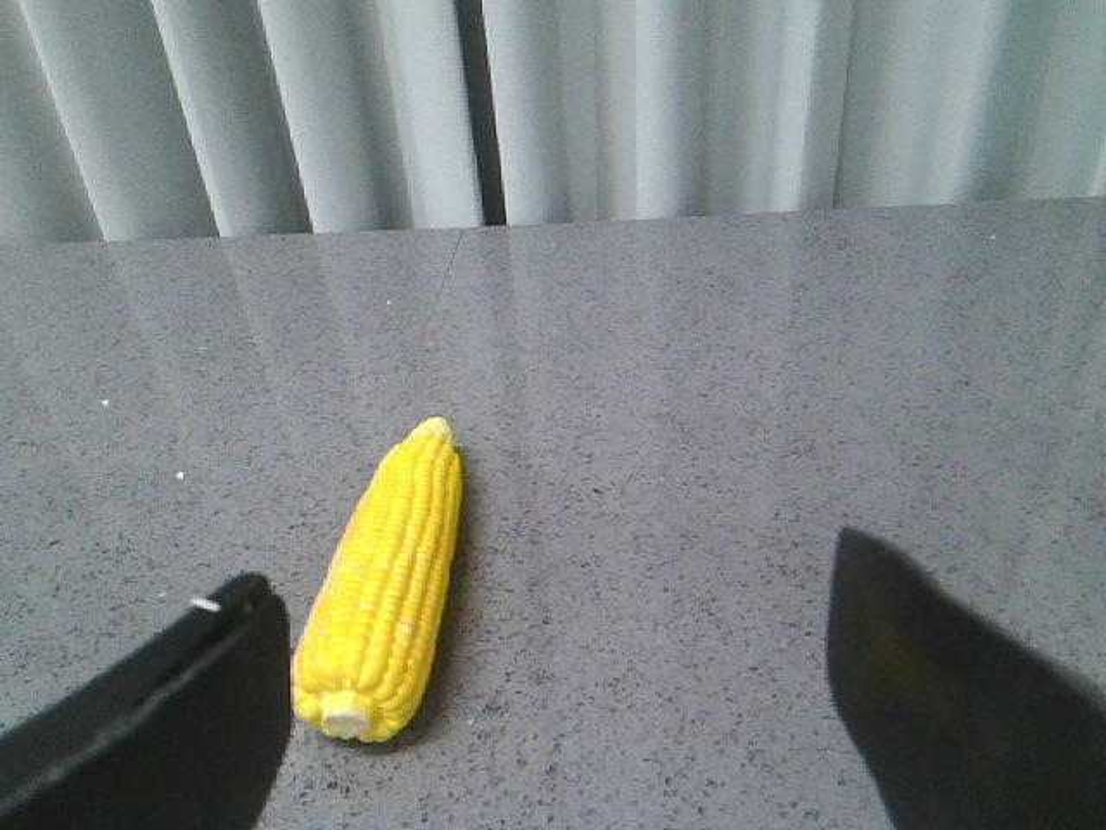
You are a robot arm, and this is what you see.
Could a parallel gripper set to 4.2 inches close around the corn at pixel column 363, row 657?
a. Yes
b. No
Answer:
a.
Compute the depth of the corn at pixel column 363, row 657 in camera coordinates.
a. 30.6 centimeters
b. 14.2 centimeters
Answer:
a.
